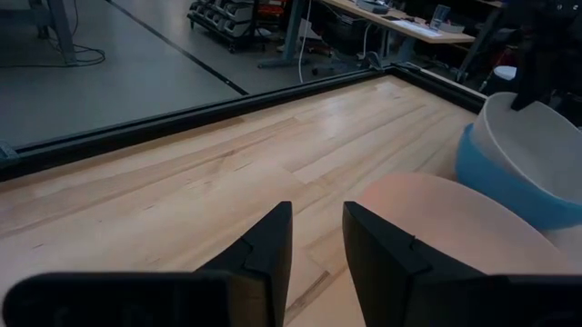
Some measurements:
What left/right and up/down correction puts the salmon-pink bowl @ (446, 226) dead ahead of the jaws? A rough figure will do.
15 cm to the right, 11 cm down
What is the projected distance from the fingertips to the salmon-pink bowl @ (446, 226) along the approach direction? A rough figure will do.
17 cm
